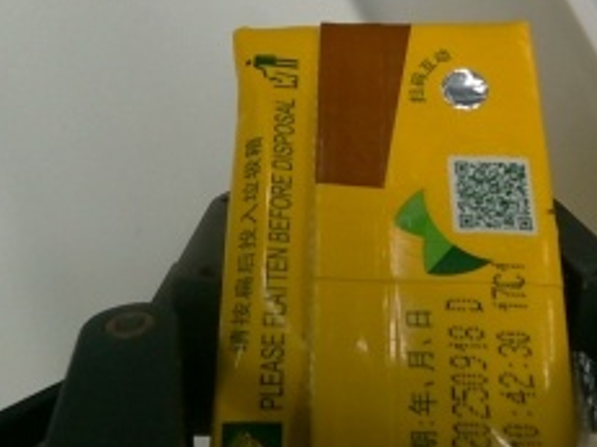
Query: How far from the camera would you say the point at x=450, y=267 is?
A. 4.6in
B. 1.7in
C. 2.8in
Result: C
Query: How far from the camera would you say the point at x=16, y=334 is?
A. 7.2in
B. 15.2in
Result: A
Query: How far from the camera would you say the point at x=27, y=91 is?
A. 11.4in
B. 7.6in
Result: B
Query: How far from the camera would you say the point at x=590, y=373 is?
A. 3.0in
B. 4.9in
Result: A
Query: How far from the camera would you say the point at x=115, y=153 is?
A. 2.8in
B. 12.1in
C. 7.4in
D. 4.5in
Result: C
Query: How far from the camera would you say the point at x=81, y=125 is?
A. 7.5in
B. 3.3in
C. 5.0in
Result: A
